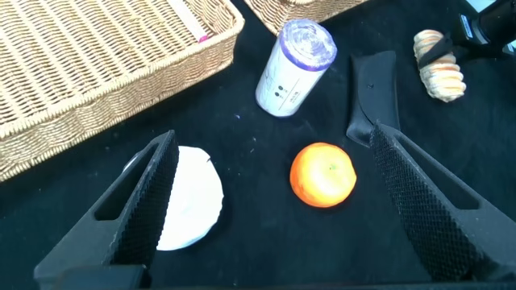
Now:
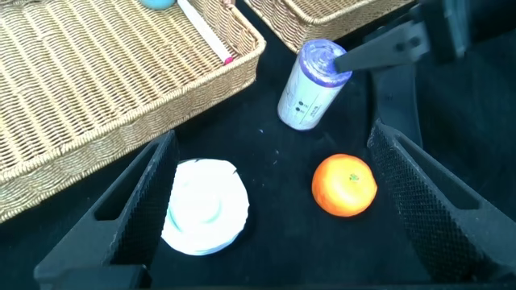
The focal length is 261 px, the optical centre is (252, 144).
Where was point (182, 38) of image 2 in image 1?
[152, 12]
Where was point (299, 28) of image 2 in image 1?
[280, 8]
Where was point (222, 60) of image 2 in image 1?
[197, 39]
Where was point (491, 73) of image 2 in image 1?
[465, 65]
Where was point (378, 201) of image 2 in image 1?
[356, 191]
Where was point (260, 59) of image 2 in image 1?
[237, 39]
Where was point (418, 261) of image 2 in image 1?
[392, 250]
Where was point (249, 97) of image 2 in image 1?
[226, 80]
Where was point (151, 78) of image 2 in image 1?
[116, 55]
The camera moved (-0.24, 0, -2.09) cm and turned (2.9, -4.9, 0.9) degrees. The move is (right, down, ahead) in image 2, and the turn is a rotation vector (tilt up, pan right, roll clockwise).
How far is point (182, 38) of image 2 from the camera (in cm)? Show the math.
Same point in image 1: (152, 12)
Lens distortion: small
Corrected for the turn = (152, 12) rotated by (-2.9, 4.9, -0.9) degrees = (177, 33)
Parallax in x = 177 − 182 = -5 px, too small to triangulate
Depth ≈ 40.1 cm
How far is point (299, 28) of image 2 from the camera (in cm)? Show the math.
Same point in image 1: (280, 8)
Lens distortion: small
Corrected for the turn = (280, 8) rotated by (-2.9, 4.9, -0.9) degrees = (300, 22)
Parallax in y = 22 − 28 = -6 px, too small to triangulate
Depth ≈ 41.0 cm
